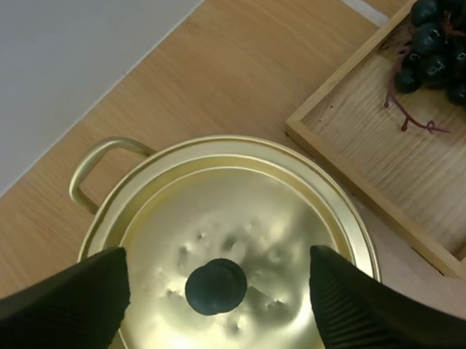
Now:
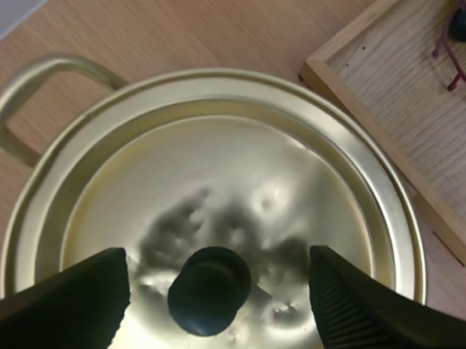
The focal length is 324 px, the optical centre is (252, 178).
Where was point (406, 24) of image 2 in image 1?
[362, 85]
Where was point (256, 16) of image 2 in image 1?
[248, 94]
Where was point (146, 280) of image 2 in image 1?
[171, 287]
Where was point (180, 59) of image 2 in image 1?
[195, 130]
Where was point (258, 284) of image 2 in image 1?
[254, 286]
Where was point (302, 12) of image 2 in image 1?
[283, 86]
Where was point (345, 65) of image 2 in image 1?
[318, 121]
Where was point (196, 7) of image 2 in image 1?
[204, 93]
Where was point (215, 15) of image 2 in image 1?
[218, 96]
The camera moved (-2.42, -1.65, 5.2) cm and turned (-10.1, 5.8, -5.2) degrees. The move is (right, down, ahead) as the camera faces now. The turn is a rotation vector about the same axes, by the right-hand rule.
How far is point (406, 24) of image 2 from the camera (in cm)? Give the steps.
Same point in image 1: (362, 85)
Lens distortion: small
Without the rotation = (362, 85) rotated by (10.1, -5.8, 5.2) degrees = (343, 33)
Shift in x = 343 - 406 = -63 px
Pixels from centre = 343 - 252 = 91 px
Depth = (focal length · move right - pixels from centre · move ahead) / shift = (324 · (-2.42) - 91 · 5.2) / (-63) = (-784.08 - 473.2) / (-63) = -1257.28 / (-63) = 20.0 cm
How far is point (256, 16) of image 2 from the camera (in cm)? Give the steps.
Same point in image 1: (248, 94)
Lens distortion: small
Without the rotation = (248, 94) rotated by (10.1, -5.8, 5.2) degrees = (225, 27)
Shift in x = 225 - 256 = -31 px
Pixels from centre = 225 - 252 = -27 px
Depth = (focal length · move right - pixels from centre · move ahead) / shift = (324 · (-2.42) - (-27) · 5.2) / (-31) = (-784.08 - (-140.4)) / (-31) = -643.68 / (-31) = 20.8 cm
